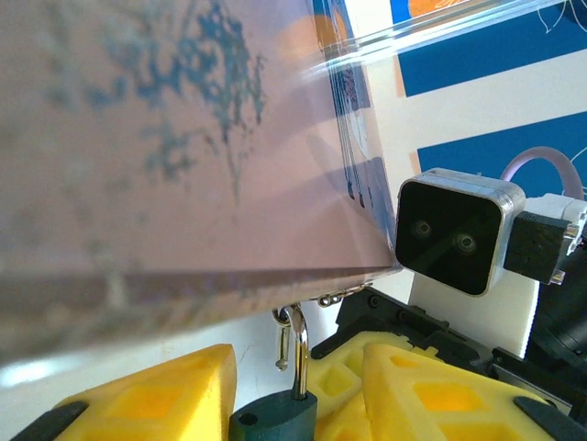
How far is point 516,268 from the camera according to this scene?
139 mm

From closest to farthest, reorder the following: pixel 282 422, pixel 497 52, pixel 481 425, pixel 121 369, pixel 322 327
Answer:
pixel 481 425 < pixel 282 422 < pixel 121 369 < pixel 322 327 < pixel 497 52

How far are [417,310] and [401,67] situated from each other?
2.245 ft

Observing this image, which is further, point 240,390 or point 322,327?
point 322,327

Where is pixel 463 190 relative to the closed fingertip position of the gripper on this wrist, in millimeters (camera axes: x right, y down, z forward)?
(64, -46, 44)

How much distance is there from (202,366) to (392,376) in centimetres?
3.8

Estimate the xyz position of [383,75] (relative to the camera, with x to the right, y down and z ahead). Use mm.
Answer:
(186, -297, 741)

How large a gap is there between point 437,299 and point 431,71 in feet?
2.199

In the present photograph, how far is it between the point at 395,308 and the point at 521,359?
54 millimetres

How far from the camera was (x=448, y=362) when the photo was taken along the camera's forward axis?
13.3 cm

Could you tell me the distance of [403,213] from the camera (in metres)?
0.157

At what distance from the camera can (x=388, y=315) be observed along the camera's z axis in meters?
0.172

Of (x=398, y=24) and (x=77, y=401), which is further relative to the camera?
(x=398, y=24)

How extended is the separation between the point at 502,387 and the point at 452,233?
88 mm

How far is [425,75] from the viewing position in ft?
2.348

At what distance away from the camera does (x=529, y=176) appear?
0.631m

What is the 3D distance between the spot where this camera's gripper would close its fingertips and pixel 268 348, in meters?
0.132

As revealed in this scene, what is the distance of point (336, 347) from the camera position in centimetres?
14.1

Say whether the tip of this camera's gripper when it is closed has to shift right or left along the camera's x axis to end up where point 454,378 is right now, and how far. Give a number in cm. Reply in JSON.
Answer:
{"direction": "right", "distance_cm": 2.9}

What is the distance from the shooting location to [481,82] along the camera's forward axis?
0.680 meters

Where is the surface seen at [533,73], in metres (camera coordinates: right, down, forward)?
(0.440, -0.268, 0.655)

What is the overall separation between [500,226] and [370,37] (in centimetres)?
71.3

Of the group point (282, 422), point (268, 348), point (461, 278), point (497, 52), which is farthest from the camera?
point (497, 52)

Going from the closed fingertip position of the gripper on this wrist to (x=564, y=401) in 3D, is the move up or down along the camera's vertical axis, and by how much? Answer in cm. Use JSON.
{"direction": "down", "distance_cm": 3.3}

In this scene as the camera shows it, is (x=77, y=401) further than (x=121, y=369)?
No

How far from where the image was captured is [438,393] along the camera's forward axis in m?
0.065

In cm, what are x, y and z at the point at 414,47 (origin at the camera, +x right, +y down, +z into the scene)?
(24.4, -35.0, 72.7)
